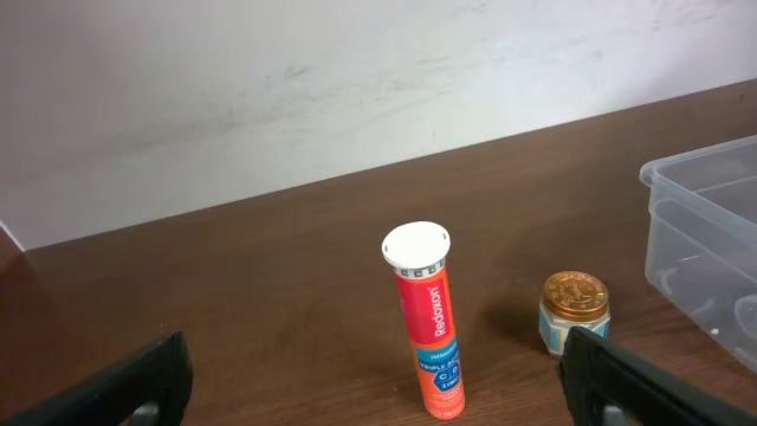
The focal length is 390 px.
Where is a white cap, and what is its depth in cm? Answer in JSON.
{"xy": [416, 244], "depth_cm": 18.2}
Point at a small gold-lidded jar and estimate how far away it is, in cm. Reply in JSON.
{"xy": [574, 305], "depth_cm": 24.0}
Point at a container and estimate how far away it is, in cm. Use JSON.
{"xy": [700, 181], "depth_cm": 28.8}
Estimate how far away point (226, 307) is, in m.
0.396
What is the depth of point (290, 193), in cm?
60.6
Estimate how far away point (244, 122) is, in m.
0.568
